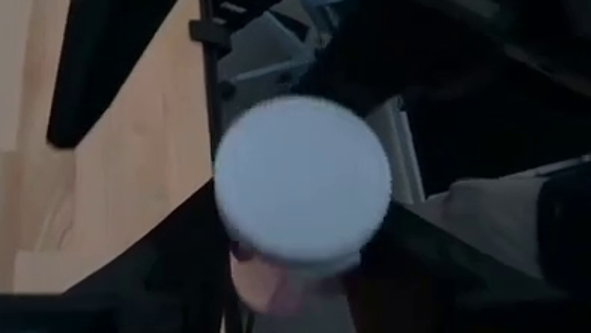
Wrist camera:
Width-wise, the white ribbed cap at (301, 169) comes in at 3 centimeters.
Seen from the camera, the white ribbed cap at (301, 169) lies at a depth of 8 centimeters.
